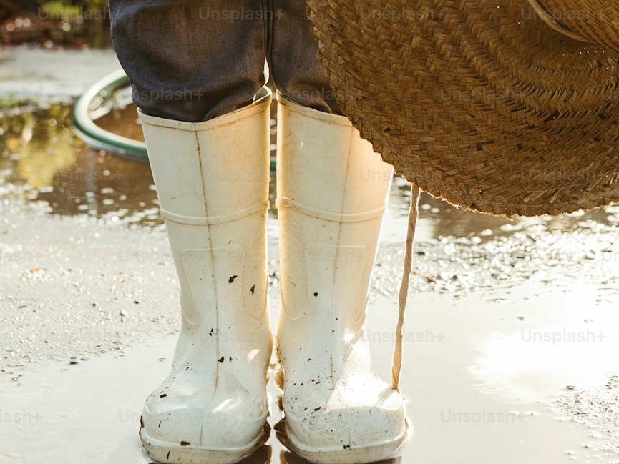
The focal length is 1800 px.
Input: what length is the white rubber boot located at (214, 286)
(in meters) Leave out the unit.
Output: 0.29
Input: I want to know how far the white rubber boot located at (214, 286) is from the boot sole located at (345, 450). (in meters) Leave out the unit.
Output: 0.18
